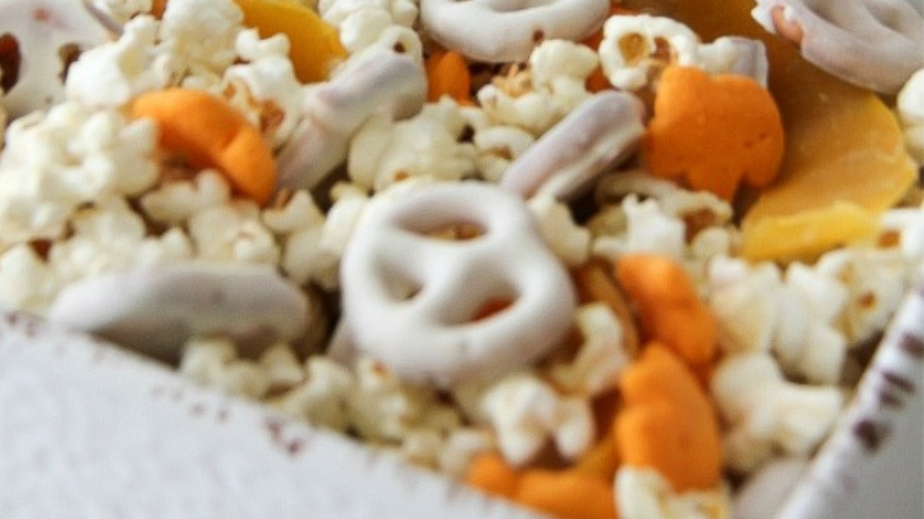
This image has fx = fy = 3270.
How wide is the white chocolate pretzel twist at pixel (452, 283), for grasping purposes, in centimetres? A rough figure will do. 4
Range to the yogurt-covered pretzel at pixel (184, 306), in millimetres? 488
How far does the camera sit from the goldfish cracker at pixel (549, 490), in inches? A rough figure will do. 18
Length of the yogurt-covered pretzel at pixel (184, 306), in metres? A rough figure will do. 0.04
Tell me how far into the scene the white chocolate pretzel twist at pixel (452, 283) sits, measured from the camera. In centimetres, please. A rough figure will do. 49
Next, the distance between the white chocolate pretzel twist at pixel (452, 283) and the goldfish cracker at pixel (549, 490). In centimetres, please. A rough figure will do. 4
